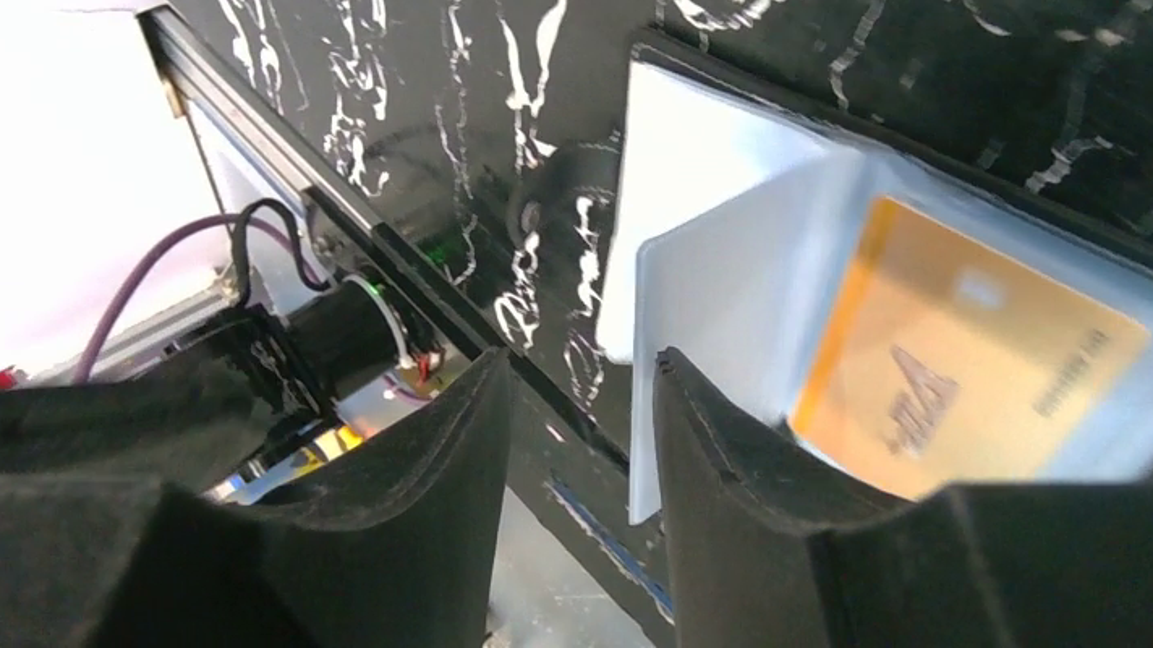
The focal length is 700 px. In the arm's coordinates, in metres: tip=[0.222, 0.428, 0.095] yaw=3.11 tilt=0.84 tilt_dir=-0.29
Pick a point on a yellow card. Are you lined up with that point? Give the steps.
Yellow card: pixel (972, 357)
Spot straight below the gripper: (762, 208)
Error right in the image ≈ 0.063 m
Error up in the image ≈ 0.000 m
Image right, in the arm's axes = (cos(yaw), sin(yaw)) = (cos(3.11), sin(3.11)) = (-1.000, 0.032)
Image up, in the arm's axes = (-sin(yaw), cos(yaw)) = (-0.032, -1.000)
Move = error right × image right + error up × image up = 0.063 × (-1.000, 0.032) + 0.000 × (-0.032, -1.000) = (-0.063, 0.002) m
Target = tip + move = (0.222, 0.428) + (-0.063, 0.002) = (0.159, 0.430) m
Distance to move = √((-0.063)² + 0.002²) = 0.063 m
Lined up (within 0.02 m)? 0.063 ≥ 0.02, so no
